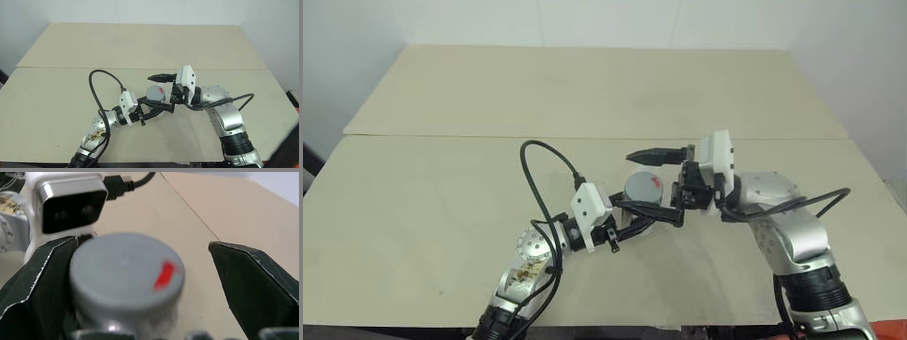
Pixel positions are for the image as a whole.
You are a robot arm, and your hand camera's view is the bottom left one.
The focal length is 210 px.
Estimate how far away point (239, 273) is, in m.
0.078
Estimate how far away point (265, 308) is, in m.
0.065
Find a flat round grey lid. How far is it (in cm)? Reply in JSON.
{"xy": [125, 267], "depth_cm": 8.2}
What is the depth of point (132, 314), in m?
0.069
